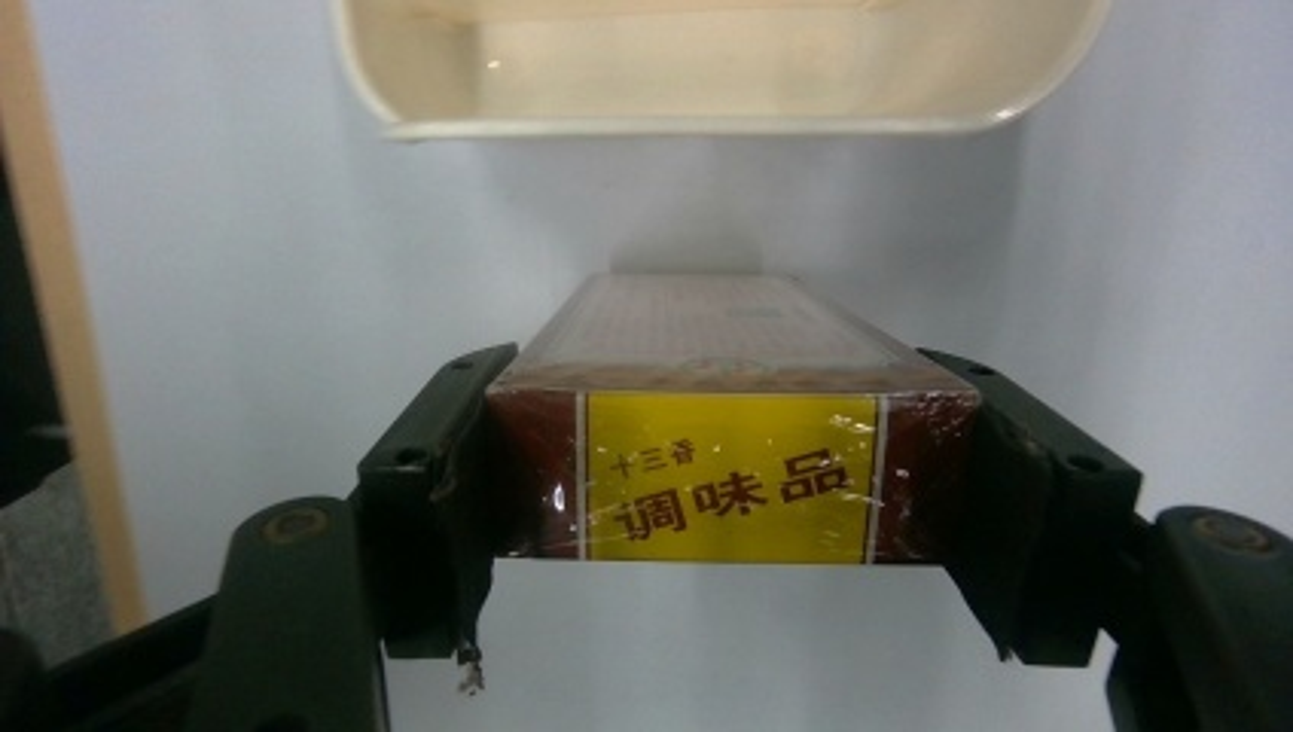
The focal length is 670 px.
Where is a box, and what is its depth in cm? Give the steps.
Pixel: (730, 431)
Endpoints: (492, 415), (970, 422)
Span in the image = √((970 − 492)² + (422 − 415)²) = 478 px
Real span ≈ 5.7 cm
Depth = focal length × real span ÷ span in the image = 670 × 5.7 ÷ 478 = 8.0 cm
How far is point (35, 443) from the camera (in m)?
0.308
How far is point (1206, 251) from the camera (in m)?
0.204
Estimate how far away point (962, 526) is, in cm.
8.2
